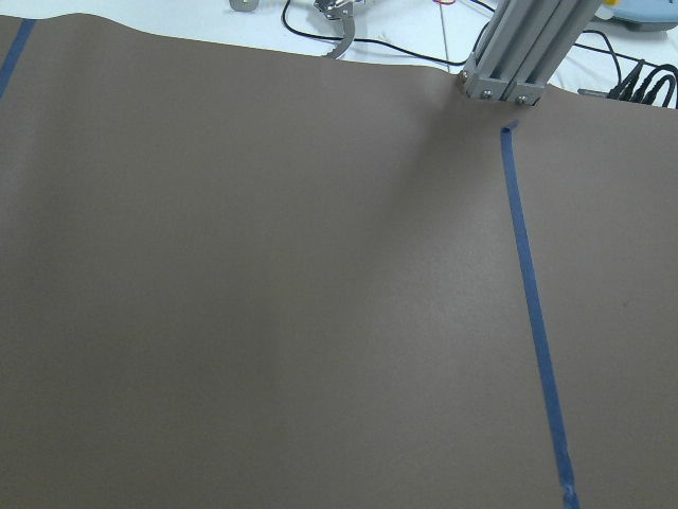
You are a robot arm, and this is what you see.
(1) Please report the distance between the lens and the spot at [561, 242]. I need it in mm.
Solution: 380mm.
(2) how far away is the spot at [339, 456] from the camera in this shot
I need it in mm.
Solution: 281mm.
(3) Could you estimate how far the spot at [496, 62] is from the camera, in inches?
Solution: 15.7in.
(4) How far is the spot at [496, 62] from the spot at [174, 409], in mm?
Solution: 350mm.
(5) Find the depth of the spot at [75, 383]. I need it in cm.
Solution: 27.8cm.
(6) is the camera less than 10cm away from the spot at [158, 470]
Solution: No.
